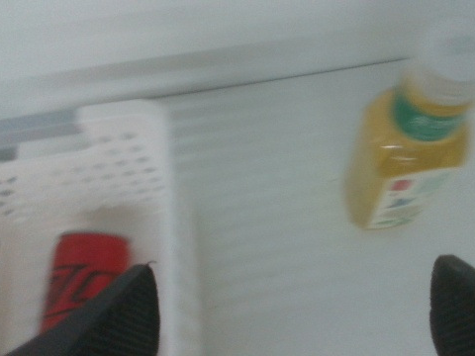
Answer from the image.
Relative to the yellow tea bottle at (414,148), is steering to the right a move toward or away from it?
A) toward
B) away from
A) toward
If the yellow tea bottle at (414,148) got shoved toward the red can at (82,282), would it move to the right from the camera's view?
A) no
B) yes
A) no
Rejecting the object shown higher in the frame, which of the red can at (82,282) or the yellow tea bottle at (414,148) would be chosen?
A) the red can
B) the yellow tea bottle
A) the red can
If you slide a card upward over the picture from the bottom, which of the yellow tea bottle at (414,148) or the red can at (82,282) disappears later?
A) the yellow tea bottle
B) the red can
A) the yellow tea bottle
